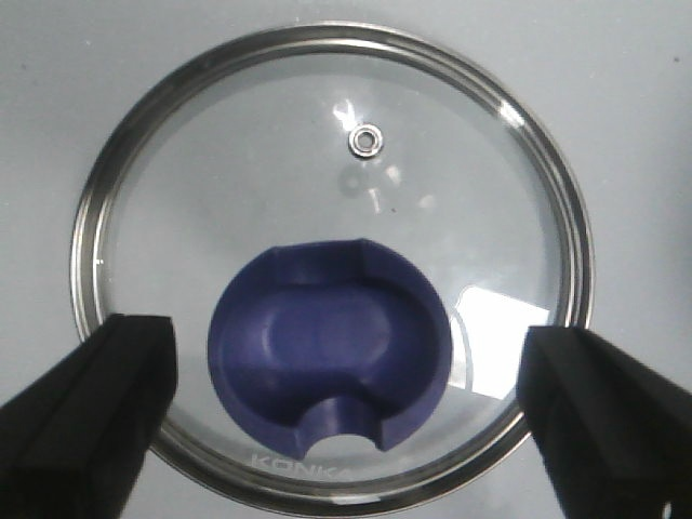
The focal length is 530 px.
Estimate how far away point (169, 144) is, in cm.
17.7
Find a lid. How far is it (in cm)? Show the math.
Location: (325, 134)
Edge pixels: (202, 55), (469, 480)
Apparent size = sqrt((469 - 202)^2 + (480 - 55)^2) = 502 px
True size ≈ 17.6 cm
Depth = focal length * true size / apparent size = 530 * 17.6 / 502 = 18.6 cm
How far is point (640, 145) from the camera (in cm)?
18.0
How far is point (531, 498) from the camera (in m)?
0.208
